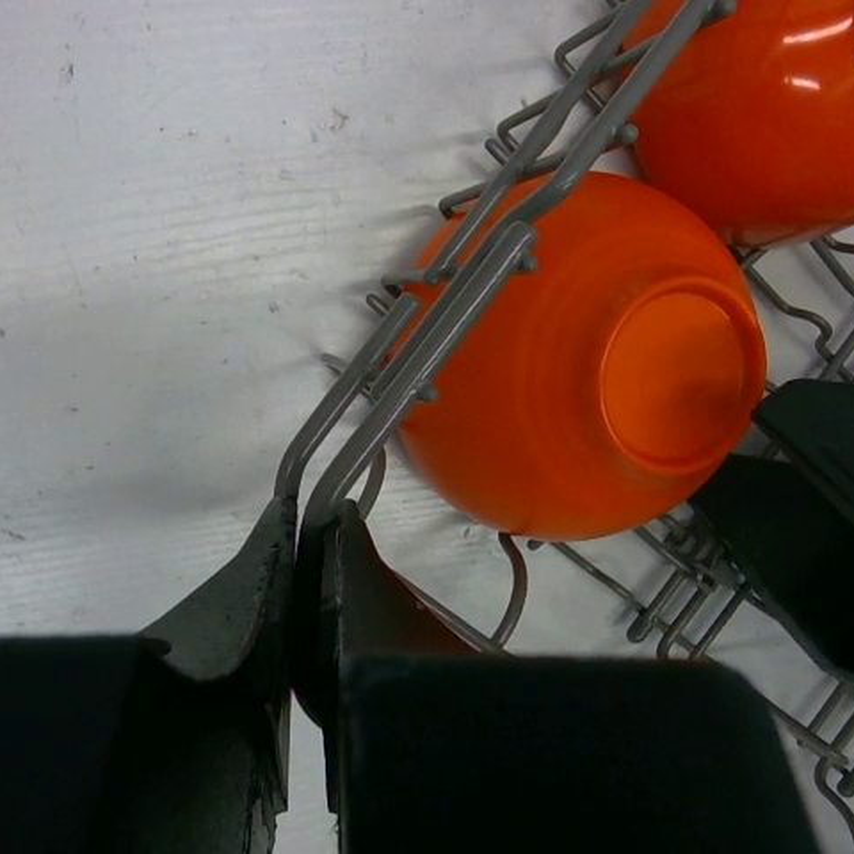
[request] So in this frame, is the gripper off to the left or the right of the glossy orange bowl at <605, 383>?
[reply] Left.
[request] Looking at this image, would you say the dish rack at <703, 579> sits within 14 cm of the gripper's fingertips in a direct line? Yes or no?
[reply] No.
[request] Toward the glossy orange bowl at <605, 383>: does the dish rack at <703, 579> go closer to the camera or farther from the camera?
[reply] Closer.
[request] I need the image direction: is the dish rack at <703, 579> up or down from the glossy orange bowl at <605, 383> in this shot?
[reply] Down.
